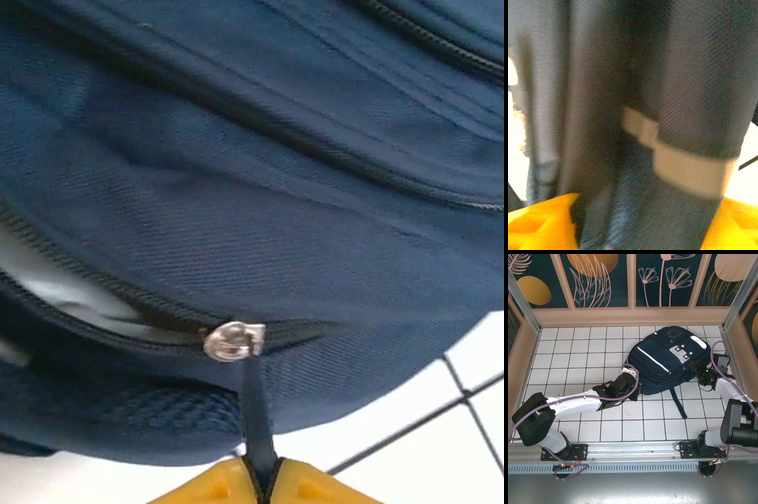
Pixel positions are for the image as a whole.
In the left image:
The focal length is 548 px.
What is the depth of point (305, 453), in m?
0.199
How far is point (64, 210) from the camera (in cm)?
9.9
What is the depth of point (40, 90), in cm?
10.2
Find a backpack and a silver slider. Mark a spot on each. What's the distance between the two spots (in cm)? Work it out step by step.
Backpack: at (228, 167), depth ≈ 10.8 cm
Silver slider: at (233, 341), depth ≈ 11.2 cm
Gap in the image plane ≈ 3.5 cm
Depth gap = 11.2 − 10.8 = 0.4 cm
Total distance = √(gap in the image plane² + depth gap²) = √(3.5² + 0.4²) = 3.5 cm
